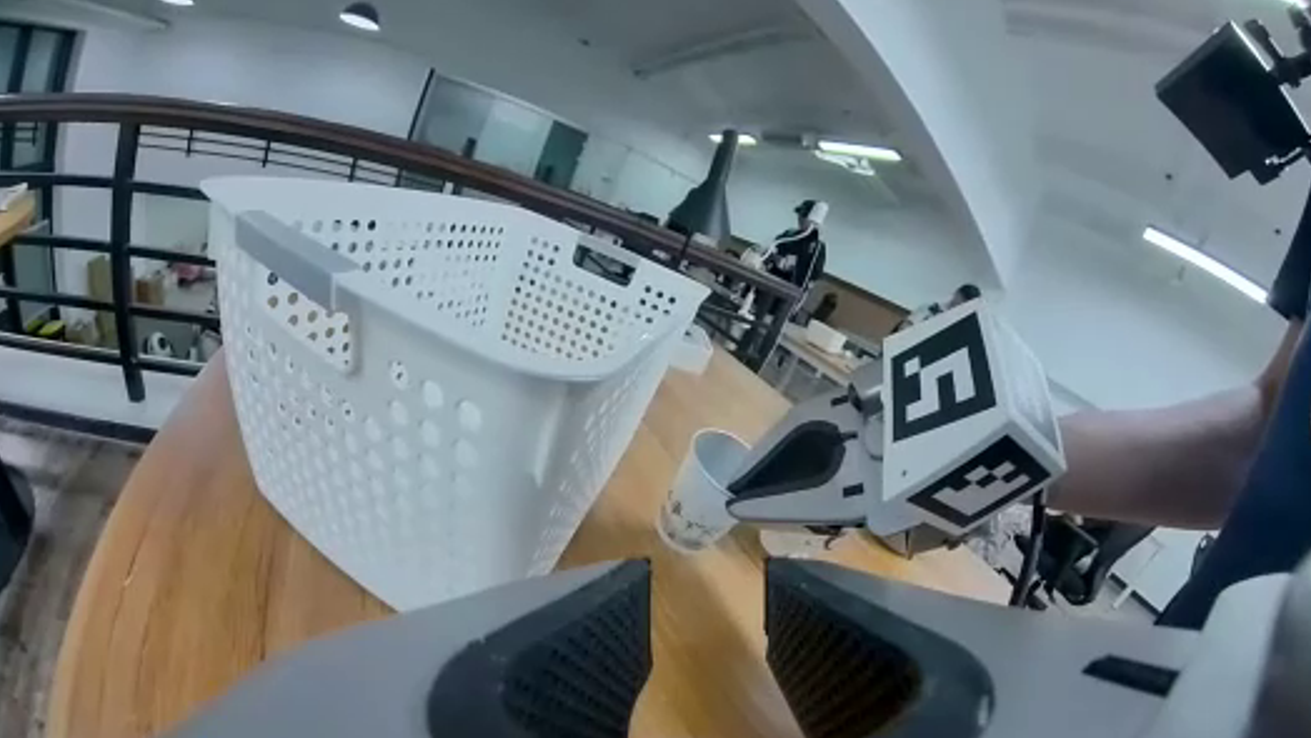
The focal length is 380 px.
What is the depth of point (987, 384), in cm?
13.1
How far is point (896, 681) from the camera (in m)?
0.054
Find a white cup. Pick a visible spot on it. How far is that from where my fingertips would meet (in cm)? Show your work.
Where the fingertips would meet: at (732, 548), depth ≈ 11.0 cm
White cup: at (694, 521), depth ≈ 27.8 cm
Forward = object depth - fingertip depth = 27.8 - 11.0 = 16.8 cm
Right of the fingertips ≈ -1.7 cm
Down from the fingertips ≈ 5.9 cm
Straight-line distance = sqrt(forward^2 + right^2 + down^2) = sqrt(16.8^2 + (-1.7)^2 + 5.9^2) = 17.9 cm
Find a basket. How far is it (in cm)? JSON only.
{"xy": [449, 369], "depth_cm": 9.4}
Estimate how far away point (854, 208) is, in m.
4.895
